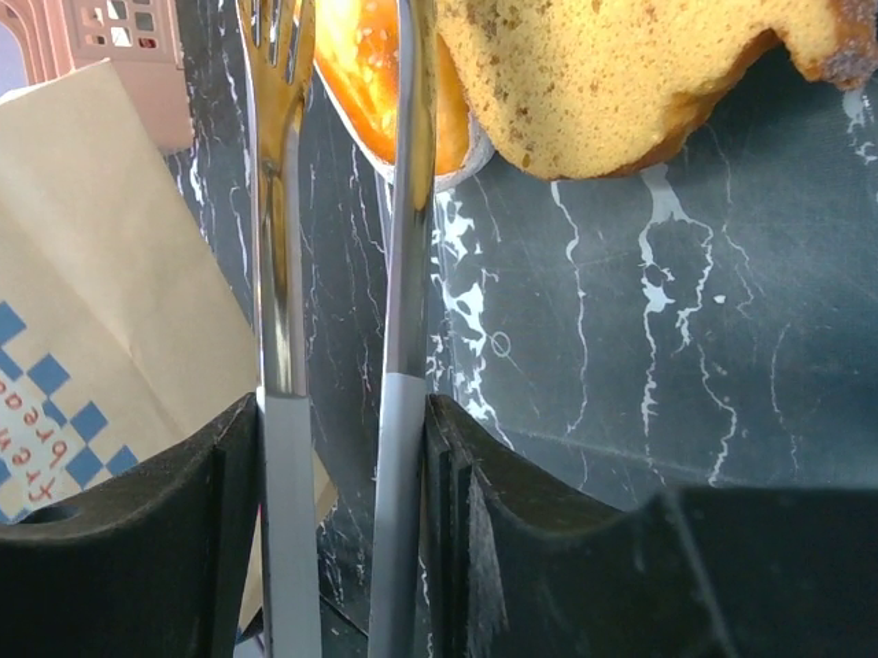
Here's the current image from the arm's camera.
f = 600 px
<question>If you push the loaf @ [598, 76] sideways from its left side, as seen from the camera, does it move toward the gripper or away from the gripper? Format: JSON</question>
<answer>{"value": "away from the gripper"}</answer>
<question>After mirroring the image top-to-bottom, on which side of the gripper, left or right, would the loaf @ [598, 76] sit? Format: JSON</question>
<answer>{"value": "right"}</answer>
<question>Which way does the tan kraft paper bag @ [13, 298] travel if it's shoved outward, away from the photo's middle, right or left? Format: JSON</question>
<answer>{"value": "left"}</answer>
